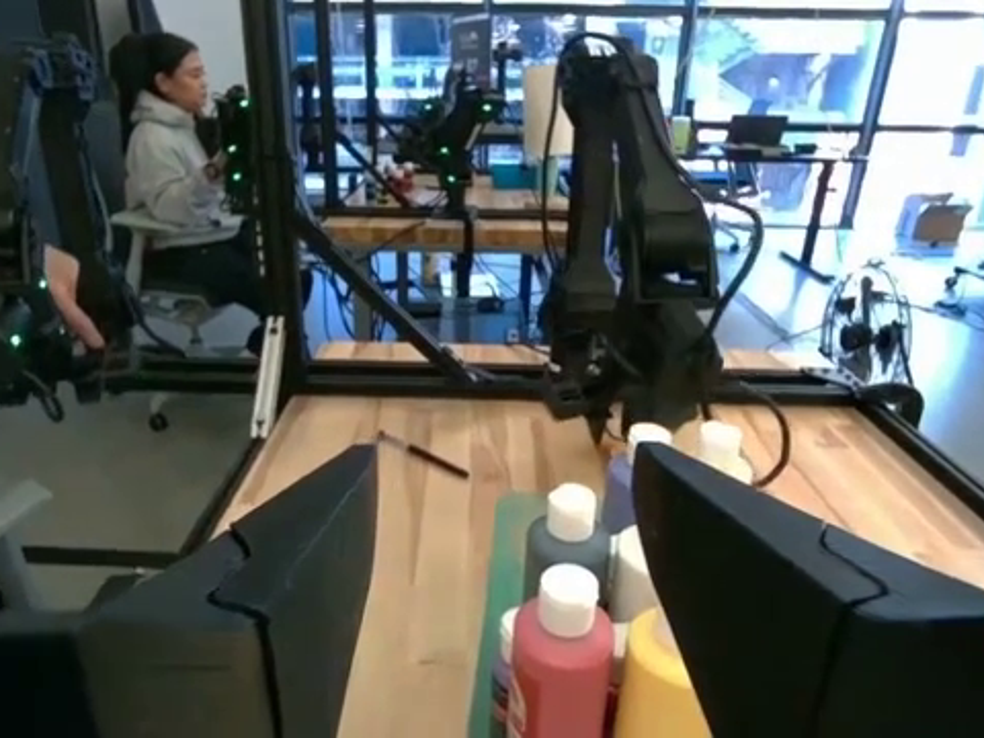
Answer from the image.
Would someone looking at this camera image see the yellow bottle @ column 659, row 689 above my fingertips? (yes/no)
No
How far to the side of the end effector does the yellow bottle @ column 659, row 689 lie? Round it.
8cm to the right
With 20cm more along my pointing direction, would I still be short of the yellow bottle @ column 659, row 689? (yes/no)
No
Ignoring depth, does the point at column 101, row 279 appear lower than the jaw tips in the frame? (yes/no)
No
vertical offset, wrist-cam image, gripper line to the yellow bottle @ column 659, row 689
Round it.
19cm down
